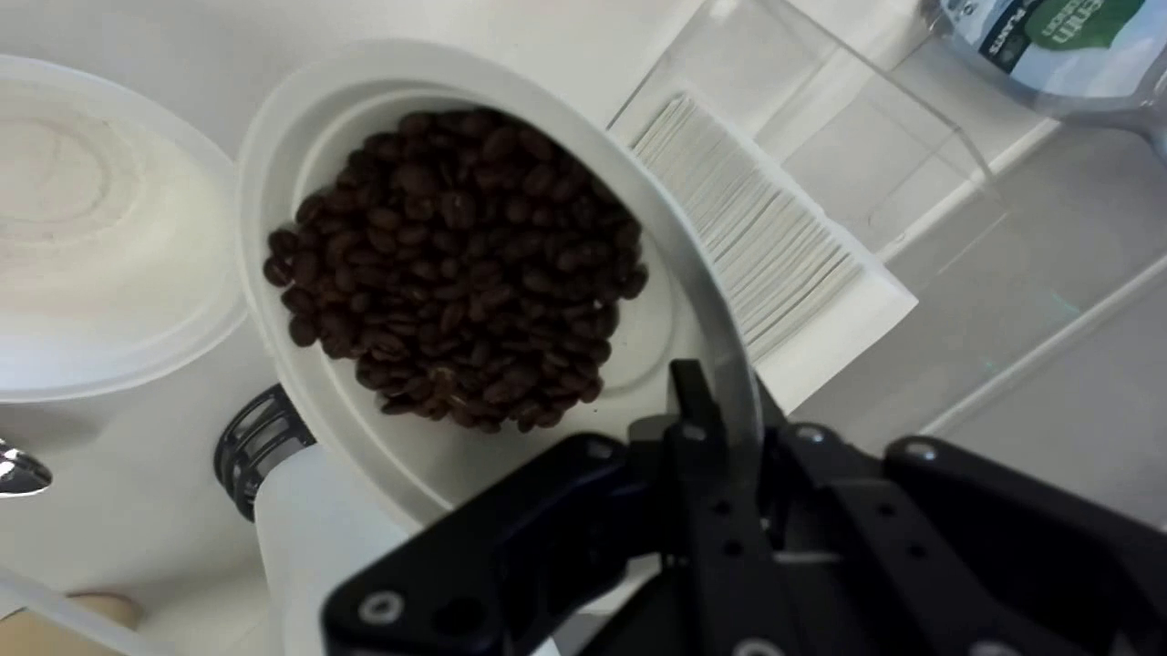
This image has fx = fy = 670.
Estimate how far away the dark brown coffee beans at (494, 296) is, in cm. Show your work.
True span ≈ 9.0 cm
Endpoints: (338, 174), (601, 380)
Apparent span = √((601 − 338)² + (380 − 174)²) = 334 px
Distance = focal length × true span / apparent span = 670 × 9.0 / 334 = 18.1 cm
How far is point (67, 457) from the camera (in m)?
0.381
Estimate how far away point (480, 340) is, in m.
0.190
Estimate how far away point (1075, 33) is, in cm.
34.4
